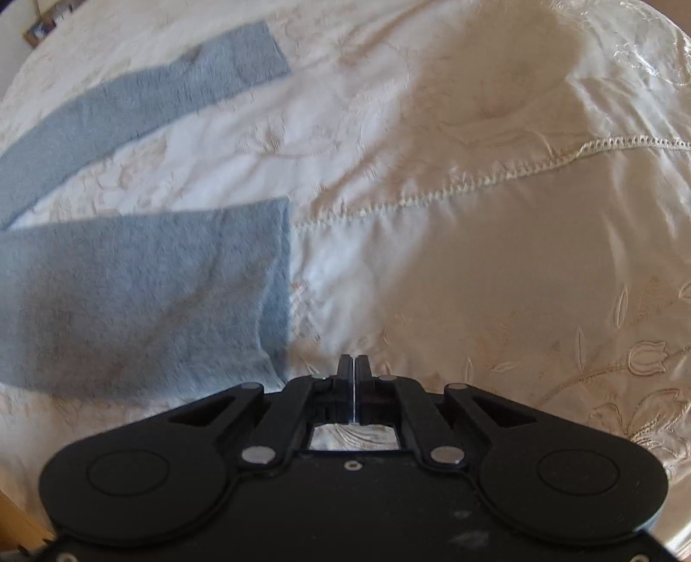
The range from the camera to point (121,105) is 12.1 in.
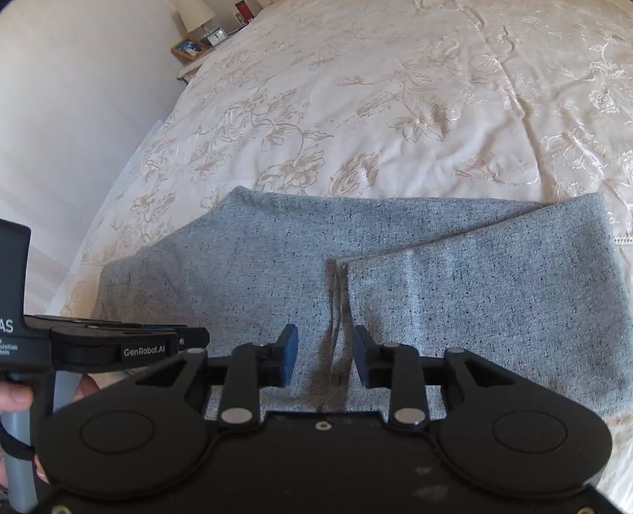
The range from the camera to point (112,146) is 44.2 in.
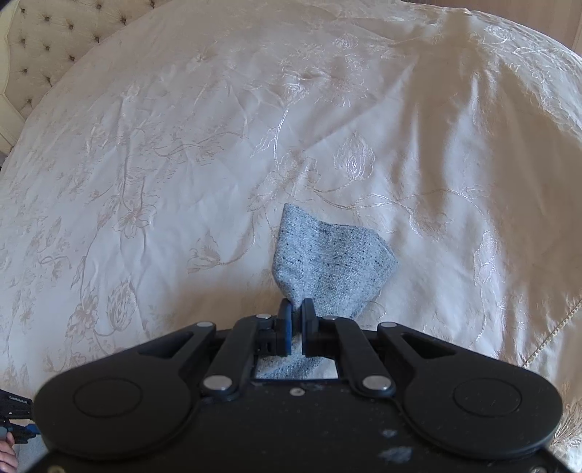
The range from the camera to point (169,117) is 16.9 in.
